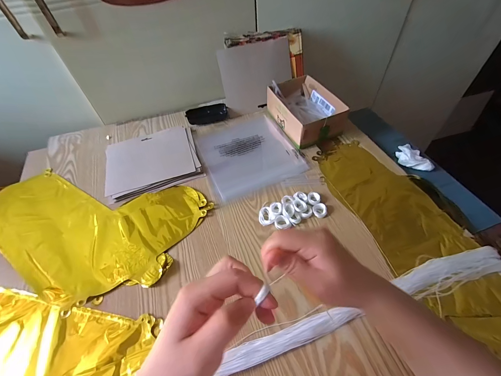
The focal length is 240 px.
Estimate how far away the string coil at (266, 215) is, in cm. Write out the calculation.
Opposite edges: (265, 206), (265, 226)
True size ~ 3.7 cm
Size in pixels = 226 - 206 = 20 px
Distance = focal length * true size / size in pixels = 240 * 3.7 / 20 = 44.4 cm
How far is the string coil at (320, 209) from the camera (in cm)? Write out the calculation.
Opposite edges: (312, 209), (327, 209)
True size ~ 2.8 cm
Size in pixels = 327 - 312 = 15 px
Distance = focal length * true size / size in pixels = 240 * 2.8 / 15 = 44.8 cm
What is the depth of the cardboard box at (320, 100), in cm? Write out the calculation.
Opposite edges: (285, 81), (331, 137)
True size ~ 18.1 cm
Size in pixels = sqrt((331 - 285)**2 + (137 - 81)**2) = 72 px
Distance = focal length * true size / size in pixels = 240 * 18.1 / 72 = 60.3 cm
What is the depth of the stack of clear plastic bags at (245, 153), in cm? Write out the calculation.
Opposite edges: (208, 175), (290, 142)
True size ~ 21.1 cm
Size in pixels = sqrt((290 - 208)**2 + (175 - 142)**2) = 88 px
Distance = focal length * true size / size in pixels = 240 * 21.1 / 88 = 57.5 cm
